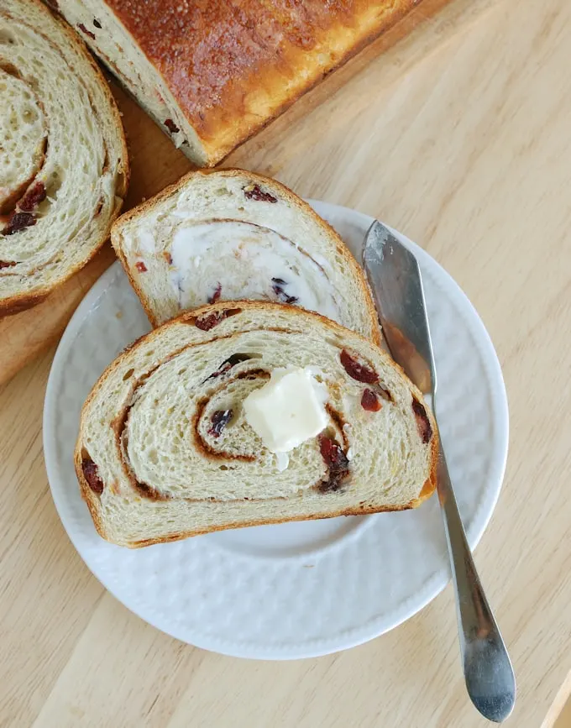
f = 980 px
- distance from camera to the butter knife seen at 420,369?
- Roughly 34.6 cm
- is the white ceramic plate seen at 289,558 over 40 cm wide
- No
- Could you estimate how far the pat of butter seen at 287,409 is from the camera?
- Roughly 31.2 cm
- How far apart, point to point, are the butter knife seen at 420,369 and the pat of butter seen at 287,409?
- Roughly 6.0 cm
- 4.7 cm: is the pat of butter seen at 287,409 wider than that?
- No
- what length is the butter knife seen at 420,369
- Roughly 17.9 cm
